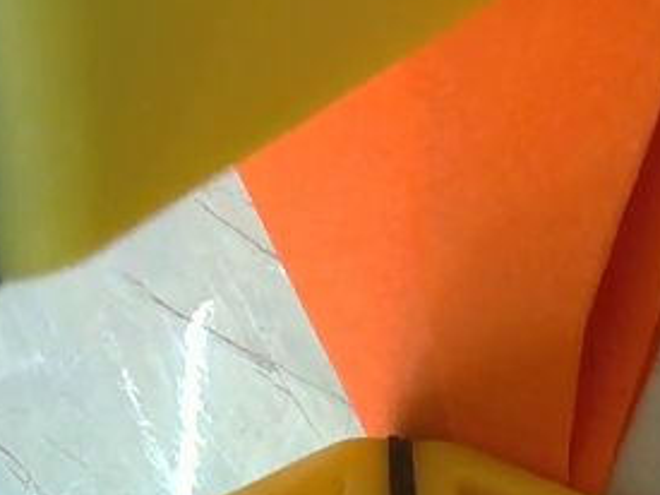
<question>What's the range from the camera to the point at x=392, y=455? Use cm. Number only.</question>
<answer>8.8</answer>
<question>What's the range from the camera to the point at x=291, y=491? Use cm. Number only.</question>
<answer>8.2</answer>
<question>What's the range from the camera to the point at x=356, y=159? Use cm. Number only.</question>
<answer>8.4</answer>
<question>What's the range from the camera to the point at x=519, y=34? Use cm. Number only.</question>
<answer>6.7</answer>
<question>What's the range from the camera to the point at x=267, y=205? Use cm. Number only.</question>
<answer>9.6</answer>
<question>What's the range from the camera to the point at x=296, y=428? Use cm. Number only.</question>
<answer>11.0</answer>
